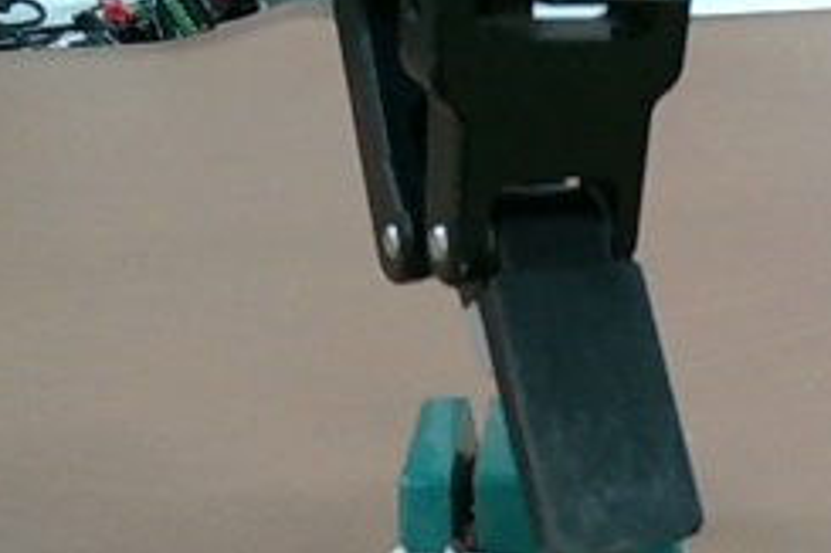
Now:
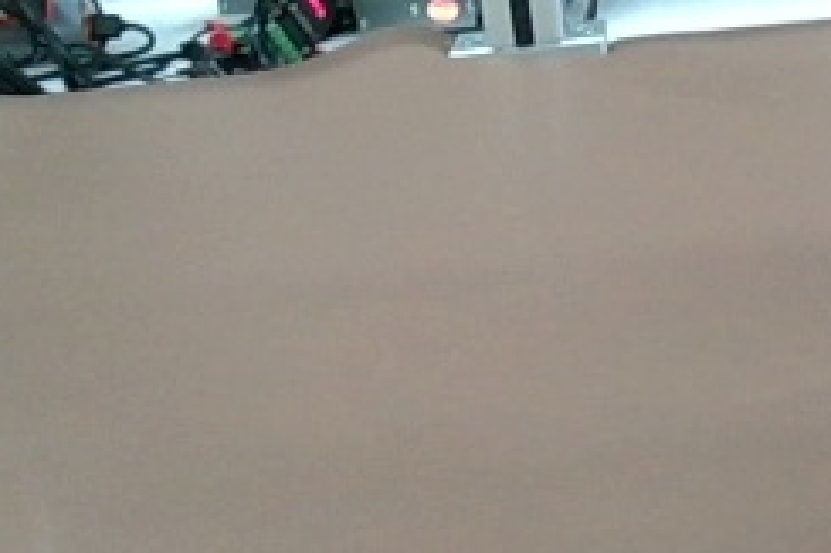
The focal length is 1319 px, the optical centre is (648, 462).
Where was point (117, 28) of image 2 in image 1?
[6, 2]
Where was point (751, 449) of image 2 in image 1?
hidden
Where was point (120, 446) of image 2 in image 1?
[14, 352]
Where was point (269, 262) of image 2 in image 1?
[169, 200]
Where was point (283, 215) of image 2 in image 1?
[183, 160]
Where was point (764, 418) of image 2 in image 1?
[673, 332]
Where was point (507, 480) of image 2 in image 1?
[417, 381]
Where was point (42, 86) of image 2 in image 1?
out of view
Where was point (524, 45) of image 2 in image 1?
hidden
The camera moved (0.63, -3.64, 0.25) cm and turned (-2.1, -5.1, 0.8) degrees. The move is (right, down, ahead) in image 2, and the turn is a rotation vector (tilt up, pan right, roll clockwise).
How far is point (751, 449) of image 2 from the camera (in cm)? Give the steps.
In image 1: hidden, so can't triangulate
Estimated depth ~ 33.1 cm
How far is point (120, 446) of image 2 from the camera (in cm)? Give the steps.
In image 1: (14, 352)
Lens distortion: small
With the camera's turn undone = (14, 352) rotated by (2.1, 5.1, -0.8) degrees = (149, 316)
Shift in y = 316 - 446 = -130 px
Pixels from centre = 316 - 462 = -146 px
Depth = (focal length * move down - pixels from centre * move ahead) / shift = (1319 * (-3.64) - (-146) * 0.25) / (-130) = (-4801.16 - (-36.5)) / (-130) = -4764.66 / (-130) = 36.7 cm
